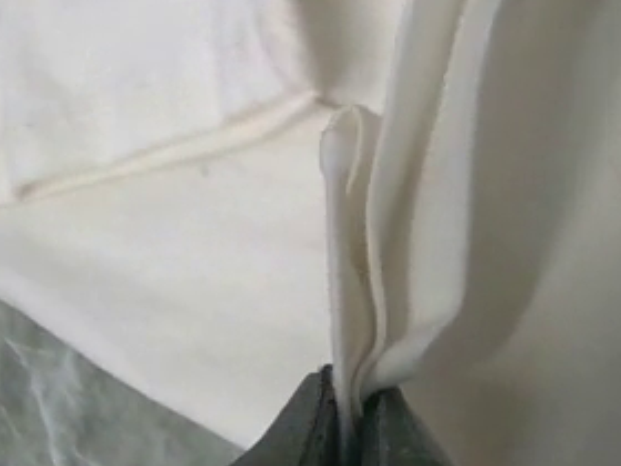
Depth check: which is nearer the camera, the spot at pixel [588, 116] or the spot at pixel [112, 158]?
the spot at pixel [588, 116]
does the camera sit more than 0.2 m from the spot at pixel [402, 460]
nope
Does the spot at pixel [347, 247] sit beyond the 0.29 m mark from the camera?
nope
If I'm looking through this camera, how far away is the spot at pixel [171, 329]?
0.249 m
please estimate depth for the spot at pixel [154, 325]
0.253 m
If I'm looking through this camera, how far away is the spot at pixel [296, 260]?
0.230 m
